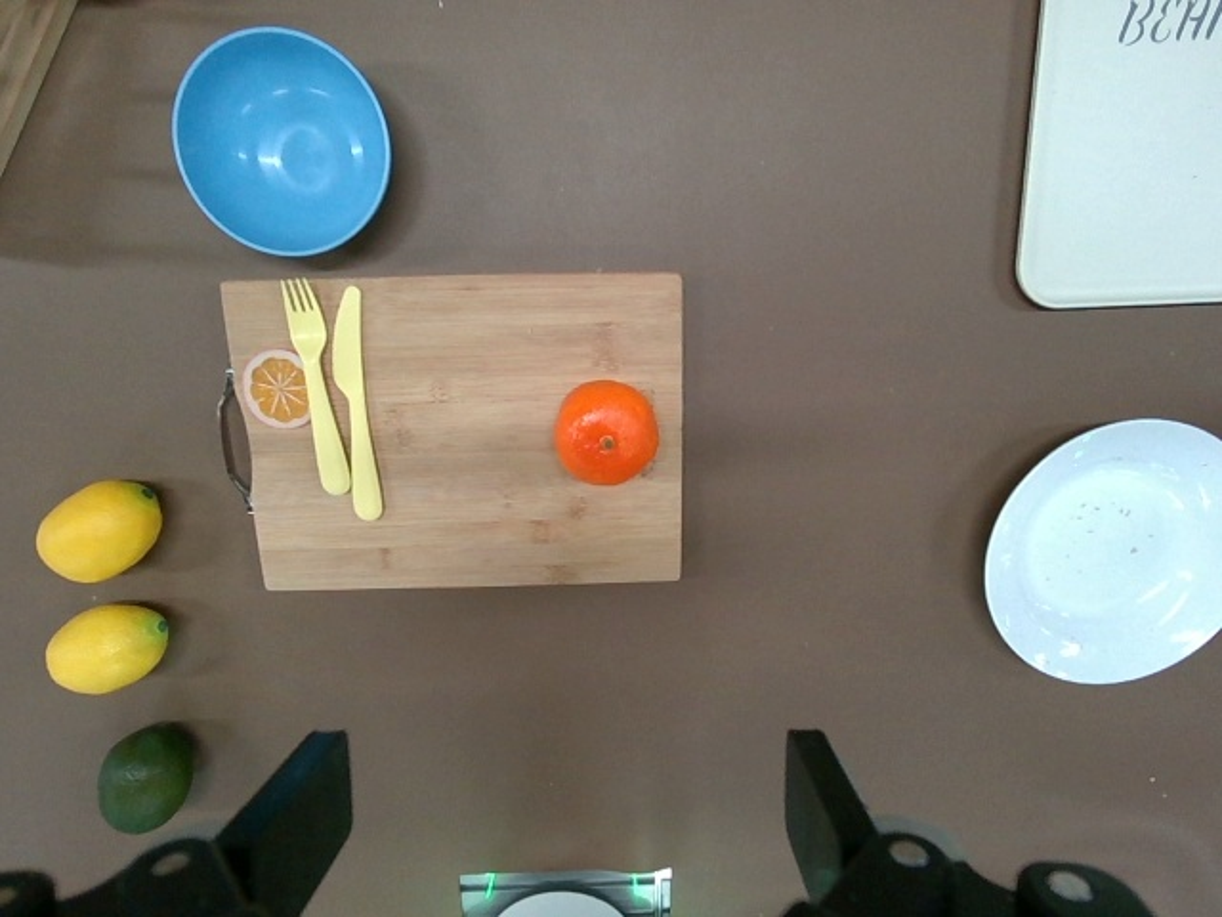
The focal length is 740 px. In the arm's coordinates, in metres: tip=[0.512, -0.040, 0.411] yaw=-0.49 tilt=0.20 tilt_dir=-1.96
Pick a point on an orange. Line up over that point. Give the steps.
Orange: at (604, 434)
Going straight down, the gripper lands at: (590, 414)
Error right in the picture: about 0.009 m
Error up in the picture: about -0.013 m
Picture right, in the arm's axes = (cos(yaw), sin(yaw)) = (cos(-0.49), sin(-0.49)) = (0.882, -0.471)
Picture up, in the arm's axes = (-sin(yaw), cos(yaw)) = (0.471, 0.882)
Move = error right * picture right + error up * picture up = 0.009 * (0.882, -0.471) + (-0.013) * (0.471, 0.882) = (0.002, -0.016) m
Goal = tip + move = (0.512, -0.040) + (0.002, -0.016) = (0.514, -0.056) m
Distance to move = sqrt(0.002^2 + (-0.016)^2) = 0.016 m
Lined up to begin with (within 0.02 m)? 0.016 < 0.02, so yes
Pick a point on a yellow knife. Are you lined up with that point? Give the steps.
Yellow knife: at (346, 352)
Going straight down, the gripper lands at: (590, 414)
Error right in the picture: about -0.175 m
Error up in the picture: about 0.039 m
Picture right, in the arm's axes = (cos(yaw), sin(yaw)) = (cos(-0.49), sin(-0.49)) = (0.882, -0.471)
Picture up, in the arm's axes = (-sin(yaw), cos(yaw)) = (0.471, 0.882)
Move = error right * picture right + error up * picture up = -0.175 * (0.882, -0.471) + 0.039 * (0.471, 0.882) = (-0.136, 0.117) m
Goal = tip + move = (0.512, -0.040) + (-0.136, 0.117) = (0.376, 0.077) m
Distance to move = sqrt((-0.136)^2 + 0.117^2) = 0.179 m
Lined up (within 0.02 m)? 0.179 >= 0.02, so no
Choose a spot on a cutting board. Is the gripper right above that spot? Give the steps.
Cutting board: at (472, 358)
Going straight down, the gripper lands at: (590, 414)
Error right in the picture: about -0.086 m
Error up in the picture: about 0.032 m
Picture right, in the arm's axes = (cos(yaw), sin(yaw)) = (cos(-0.49), sin(-0.49)) = (0.882, -0.471)
Picture up, in the arm's axes = (-sin(yaw), cos(yaw)) = (0.471, 0.882)
Move = error right * picture right + error up * picture up = -0.086 * (0.882, -0.471) + 0.032 * (0.471, 0.882) = (-0.061, 0.069) m
Goal = tip + move = (0.512, -0.040) + (-0.061, 0.069) = (0.451, 0.029) m
Distance to move = sqrt((-0.061)^2 + 0.069^2) = 0.092 m
Lined up (within 0.02 m)? 0.092 >= 0.02, so no
